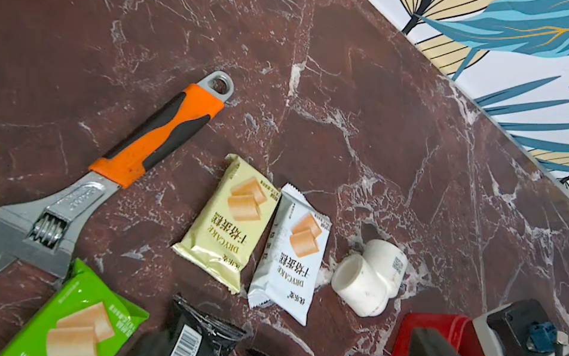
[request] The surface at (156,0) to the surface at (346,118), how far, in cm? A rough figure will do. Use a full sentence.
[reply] Between the surface at (156,0) and the surface at (346,118), the distance is 20 cm.
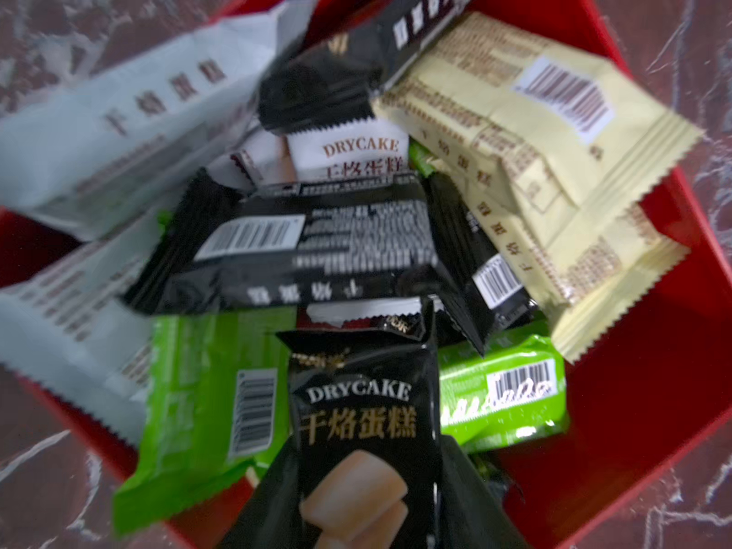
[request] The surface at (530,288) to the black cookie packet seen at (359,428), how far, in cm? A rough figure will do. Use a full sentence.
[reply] Between the surface at (530,288) and the black cookie packet seen at (359,428), the distance is 7 cm.
